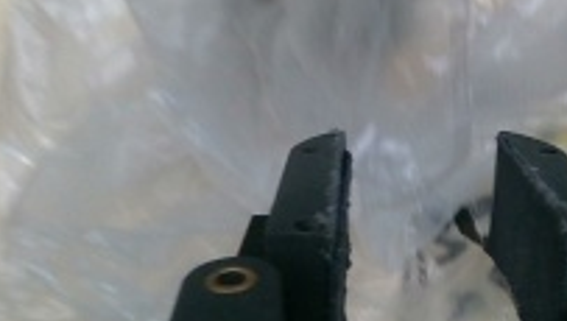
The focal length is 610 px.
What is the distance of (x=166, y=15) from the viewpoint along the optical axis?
231mm

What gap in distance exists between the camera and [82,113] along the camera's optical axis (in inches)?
9.76

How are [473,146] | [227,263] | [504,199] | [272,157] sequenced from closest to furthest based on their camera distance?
1. [227,263]
2. [504,199]
3. [473,146]
4. [272,157]

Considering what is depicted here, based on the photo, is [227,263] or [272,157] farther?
[272,157]

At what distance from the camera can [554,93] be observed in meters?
0.20

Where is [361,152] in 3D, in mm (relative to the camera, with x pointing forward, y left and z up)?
(206, -27, 3)

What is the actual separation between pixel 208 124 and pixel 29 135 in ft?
0.25

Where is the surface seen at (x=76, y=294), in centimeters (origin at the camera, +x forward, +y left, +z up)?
(22.7, 7.2, -4.7)

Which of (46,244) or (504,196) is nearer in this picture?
(504,196)

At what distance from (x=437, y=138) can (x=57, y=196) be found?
0.14 meters

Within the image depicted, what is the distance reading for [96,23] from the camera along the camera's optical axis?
23.4 centimetres

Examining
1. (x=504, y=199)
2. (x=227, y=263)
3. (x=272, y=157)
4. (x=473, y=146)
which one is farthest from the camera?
(x=272, y=157)

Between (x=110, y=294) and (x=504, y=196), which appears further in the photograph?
(x=110, y=294)

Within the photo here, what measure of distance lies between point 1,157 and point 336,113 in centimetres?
13.6

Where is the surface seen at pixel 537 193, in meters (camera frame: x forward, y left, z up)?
(0.083, -0.036, -0.005)

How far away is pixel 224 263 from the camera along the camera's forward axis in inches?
2.94

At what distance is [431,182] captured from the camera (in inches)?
7.86

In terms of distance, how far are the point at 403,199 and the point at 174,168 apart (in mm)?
92

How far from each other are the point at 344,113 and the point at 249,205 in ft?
0.17

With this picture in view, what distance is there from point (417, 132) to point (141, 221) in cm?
10.8

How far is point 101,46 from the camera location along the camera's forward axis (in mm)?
233

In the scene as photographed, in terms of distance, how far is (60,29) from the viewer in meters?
0.23

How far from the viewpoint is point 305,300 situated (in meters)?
0.08
